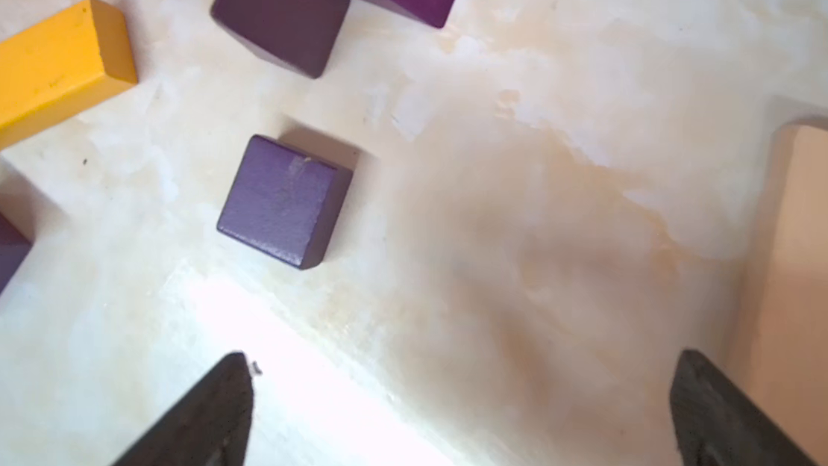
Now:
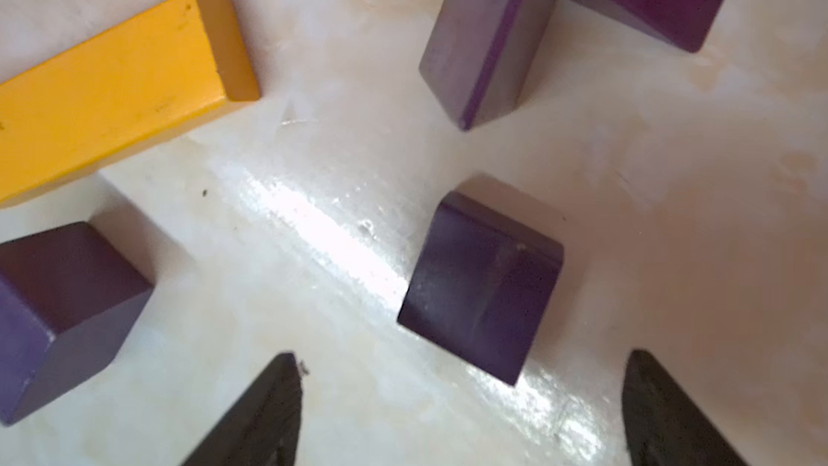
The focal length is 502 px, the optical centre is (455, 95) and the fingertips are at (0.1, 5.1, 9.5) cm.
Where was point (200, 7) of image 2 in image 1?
[93, 10]
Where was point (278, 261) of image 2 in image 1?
[139, 211]
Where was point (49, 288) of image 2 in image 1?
out of view
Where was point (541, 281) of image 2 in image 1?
[323, 185]
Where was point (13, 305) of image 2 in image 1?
out of view
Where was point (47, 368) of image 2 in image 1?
out of view
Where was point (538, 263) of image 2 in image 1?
[318, 169]
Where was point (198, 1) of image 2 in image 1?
[92, 6]
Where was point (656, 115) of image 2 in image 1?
[416, 72]
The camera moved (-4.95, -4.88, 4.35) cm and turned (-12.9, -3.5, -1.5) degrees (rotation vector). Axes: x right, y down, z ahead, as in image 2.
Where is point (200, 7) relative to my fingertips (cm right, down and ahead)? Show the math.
In image 1: (93, 10)
Lens distortion: small
With the camera's turn undone = (93, 10) rotated by (12.9, 3.5, 1.5) degrees = (119, -116)
Parallax in y = -116 - 7 = -123 px
Pixels from centre = -116 - 95 = -211 px
Depth = (focal length * move down - pixels from centre * move ahead) / parallax = (502 * (-4.88) - (-211) * 4.35) / (-123) = (-2449.76 - (-917.85)) / (-123) = -1531.91 / (-123) = 12.5 cm
Right of the camera ≈ -6.4 cm
Down from the camera ≈ -2.0 cm
From the fingertips = (right, down, depth) - fingertips = (-6.4, -2.0, 12.5) - (0.1, 5.1, 9.5) = (-6.5, -7.1, 3.0) cm
Between the fingers? no
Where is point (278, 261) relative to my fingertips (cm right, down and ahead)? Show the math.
In image 1: (139, 211)
Lens distortion: small
With the camera's turn undone = (139, 211) rotated by (12.9, 3.5, 1.5) degrees = (186, 87)
Parallax in y = 87 - 261 = -174 px
Pixels from centre = 87 - 95 = -8 px
Depth = (focal length * move down - pixels from centre * move ahead) / parallax = (502 * (-4.88) - (-8) * 4.35) / (-174) = (-2449.76 - (-34.8)) / (-174) = -2414.96 / (-174) = 13.9 cm
Right of the camera ≈ -4.9 cm
Down from the camera ≈ 4.3 cm
From the fingertips = (right, down, depth) - fingertips = (-4.9, 4.3, 13.9) - (0.1, 5.1, 9.5) = (-5.0, -0.8, 4.4) cm
Between the fingers? no
